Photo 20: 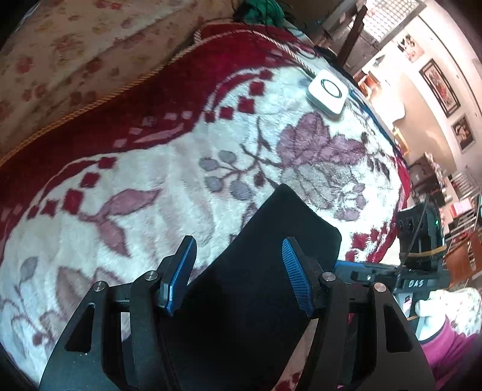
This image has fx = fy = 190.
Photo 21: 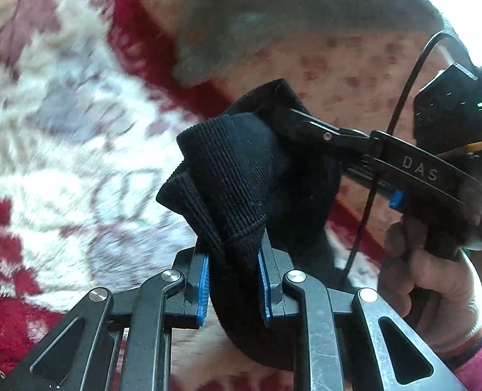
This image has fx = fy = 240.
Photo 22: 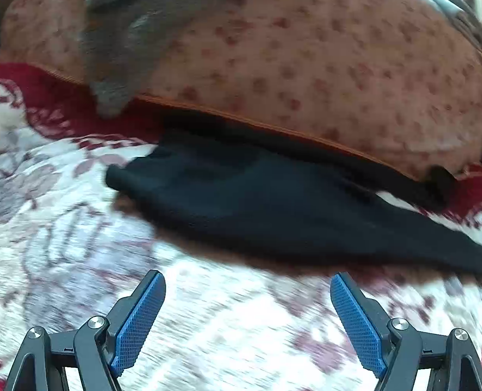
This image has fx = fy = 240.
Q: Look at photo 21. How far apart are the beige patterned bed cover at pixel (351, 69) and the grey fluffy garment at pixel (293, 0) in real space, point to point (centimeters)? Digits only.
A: 19.3
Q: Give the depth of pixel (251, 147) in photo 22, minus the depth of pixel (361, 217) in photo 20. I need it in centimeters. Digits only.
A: 7.7
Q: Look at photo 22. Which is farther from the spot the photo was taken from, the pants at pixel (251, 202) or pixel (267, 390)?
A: pants at pixel (251, 202)
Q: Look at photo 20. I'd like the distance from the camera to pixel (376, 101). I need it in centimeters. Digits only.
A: 283.6
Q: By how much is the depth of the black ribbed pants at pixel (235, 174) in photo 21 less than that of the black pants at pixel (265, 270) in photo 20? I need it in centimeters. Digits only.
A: 5.2
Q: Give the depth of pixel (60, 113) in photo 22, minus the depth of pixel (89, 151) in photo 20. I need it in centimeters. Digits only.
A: 15.2
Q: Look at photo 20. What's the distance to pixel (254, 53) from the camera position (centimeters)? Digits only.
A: 24.1
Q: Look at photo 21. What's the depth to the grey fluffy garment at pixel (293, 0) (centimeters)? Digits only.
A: 33.4
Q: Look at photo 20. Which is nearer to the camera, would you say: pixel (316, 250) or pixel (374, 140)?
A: pixel (316, 250)
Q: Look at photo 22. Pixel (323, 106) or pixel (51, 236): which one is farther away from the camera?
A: pixel (323, 106)
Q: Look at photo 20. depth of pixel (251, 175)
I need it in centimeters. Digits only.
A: 23.9
